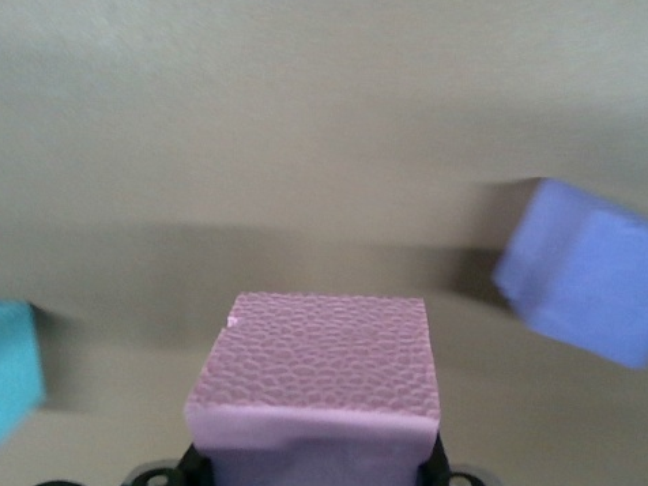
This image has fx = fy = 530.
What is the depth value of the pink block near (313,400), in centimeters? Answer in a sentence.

Relative to the camera, the pink block near (313,400) sits at a depth of 12.1 centimeters.

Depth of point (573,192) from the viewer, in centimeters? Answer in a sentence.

Point (573,192) appears at a camera distance of 24.3 centimeters.

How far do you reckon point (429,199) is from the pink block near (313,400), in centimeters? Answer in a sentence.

Going straight from point (429,199) to the pink block near (313,400) covers 16.8 centimeters.

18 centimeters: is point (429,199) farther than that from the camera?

Yes

